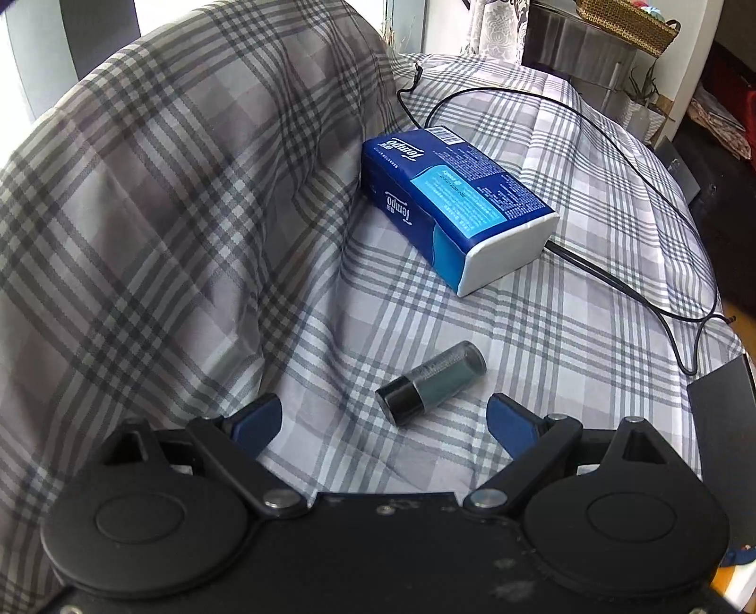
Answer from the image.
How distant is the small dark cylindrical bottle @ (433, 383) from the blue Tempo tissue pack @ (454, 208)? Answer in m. 0.122
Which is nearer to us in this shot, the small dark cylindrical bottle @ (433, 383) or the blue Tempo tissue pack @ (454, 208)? small dark cylindrical bottle
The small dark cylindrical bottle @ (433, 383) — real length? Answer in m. 0.071
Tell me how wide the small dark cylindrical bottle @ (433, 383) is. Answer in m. 0.028
